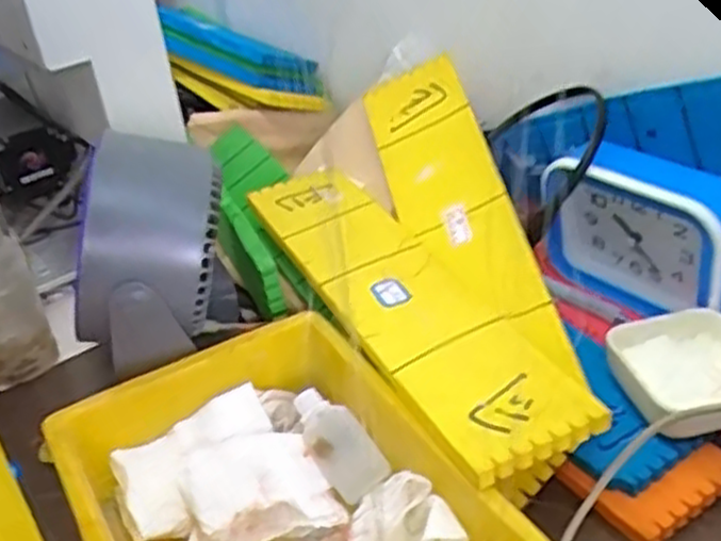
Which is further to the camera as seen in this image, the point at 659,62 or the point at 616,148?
the point at 659,62

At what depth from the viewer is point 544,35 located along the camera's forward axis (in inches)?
38.24

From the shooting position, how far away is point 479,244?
0.57m

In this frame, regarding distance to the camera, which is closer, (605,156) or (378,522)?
(378,522)

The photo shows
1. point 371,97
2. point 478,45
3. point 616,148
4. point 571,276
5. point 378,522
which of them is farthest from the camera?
point 478,45

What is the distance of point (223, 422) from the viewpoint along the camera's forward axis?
0.50 m

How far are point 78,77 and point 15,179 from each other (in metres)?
0.15

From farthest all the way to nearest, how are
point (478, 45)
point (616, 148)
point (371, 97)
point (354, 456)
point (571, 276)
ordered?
point (478, 45)
point (371, 97)
point (571, 276)
point (616, 148)
point (354, 456)

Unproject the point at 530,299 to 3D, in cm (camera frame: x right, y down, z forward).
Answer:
(10.9, 1.9, 51.2)

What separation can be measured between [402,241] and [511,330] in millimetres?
132

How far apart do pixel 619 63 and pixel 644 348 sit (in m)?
0.60

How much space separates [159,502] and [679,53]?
84.2 centimetres

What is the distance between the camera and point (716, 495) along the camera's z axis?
454mm

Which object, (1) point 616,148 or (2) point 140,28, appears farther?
(2) point 140,28

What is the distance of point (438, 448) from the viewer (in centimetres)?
41.6

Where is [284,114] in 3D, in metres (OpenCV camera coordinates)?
(-0.082, -0.169, 0.872)

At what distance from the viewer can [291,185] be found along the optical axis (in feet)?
2.20

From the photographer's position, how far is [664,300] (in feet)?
1.88

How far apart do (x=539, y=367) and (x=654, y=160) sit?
0.19 m

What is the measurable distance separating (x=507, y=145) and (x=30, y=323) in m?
0.39

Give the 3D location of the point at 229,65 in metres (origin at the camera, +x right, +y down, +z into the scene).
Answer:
(-0.155, -0.243, 0.957)

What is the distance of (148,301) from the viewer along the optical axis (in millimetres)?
507

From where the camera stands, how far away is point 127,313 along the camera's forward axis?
19.85 inches
